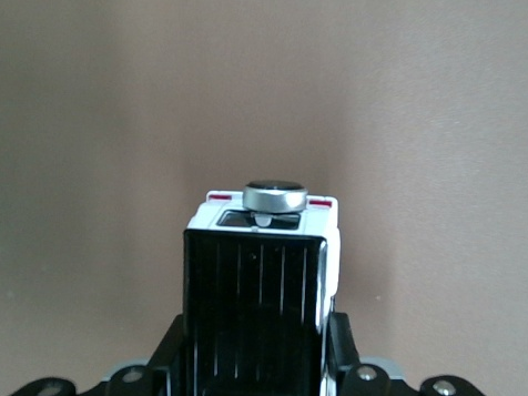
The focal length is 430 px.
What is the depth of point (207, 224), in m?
0.12
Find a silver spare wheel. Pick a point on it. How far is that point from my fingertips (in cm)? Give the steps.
Where the fingertips would meet: pixel (260, 335), depth ≈ 16.4 cm
Silver spare wheel: pixel (275, 198), depth ≈ 13.2 cm
Forward = object depth - fingertip depth = 13.2 - 16.4 = -3.2 cm
Right of the fingertips ≈ 0.7 cm
Down from the fingertips ≈ -5.5 cm
Total distance = √(forward² + right² + down²) = √((-3.2)² + 0.7² + (-5.5)²) = 6.4 cm
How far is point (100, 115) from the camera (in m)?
0.20
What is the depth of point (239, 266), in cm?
12.2
